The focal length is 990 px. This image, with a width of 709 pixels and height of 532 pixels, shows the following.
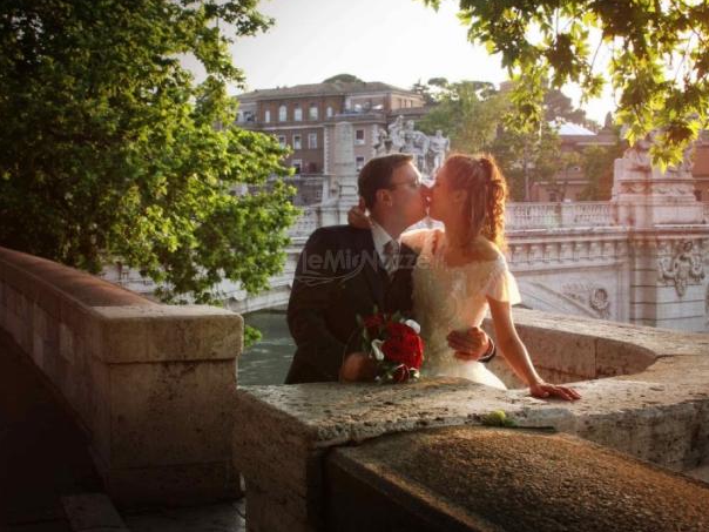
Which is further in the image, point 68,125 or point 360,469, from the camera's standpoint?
point 68,125

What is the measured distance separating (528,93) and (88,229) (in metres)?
6.55

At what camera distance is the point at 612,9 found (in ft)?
22.0

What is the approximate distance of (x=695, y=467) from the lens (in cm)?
321

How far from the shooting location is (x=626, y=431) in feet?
9.71

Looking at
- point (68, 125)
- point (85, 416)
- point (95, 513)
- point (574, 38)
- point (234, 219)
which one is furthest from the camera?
point (234, 219)

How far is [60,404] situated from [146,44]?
7874mm

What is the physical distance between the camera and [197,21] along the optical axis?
14.3m

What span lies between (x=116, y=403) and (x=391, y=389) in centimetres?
165

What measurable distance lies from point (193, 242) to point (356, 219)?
406 inches

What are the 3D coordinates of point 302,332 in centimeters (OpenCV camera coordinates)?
(-18, 23, 337)

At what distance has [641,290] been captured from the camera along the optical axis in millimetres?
31704

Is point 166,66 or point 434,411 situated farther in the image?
point 166,66

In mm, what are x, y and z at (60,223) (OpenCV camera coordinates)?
(-3545, -509, 12011)

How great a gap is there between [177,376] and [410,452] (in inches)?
81.7

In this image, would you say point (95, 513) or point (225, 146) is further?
point (225, 146)

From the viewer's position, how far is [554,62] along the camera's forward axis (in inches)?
290

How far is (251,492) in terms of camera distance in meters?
2.70

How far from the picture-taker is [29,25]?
12.9 m

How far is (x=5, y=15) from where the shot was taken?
1268 cm

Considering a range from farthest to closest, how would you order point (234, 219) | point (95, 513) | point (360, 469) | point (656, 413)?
point (234, 219) > point (95, 513) > point (656, 413) > point (360, 469)

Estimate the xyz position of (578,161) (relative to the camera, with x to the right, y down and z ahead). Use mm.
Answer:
(14471, -6761, 64008)

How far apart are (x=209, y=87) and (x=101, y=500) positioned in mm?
11364
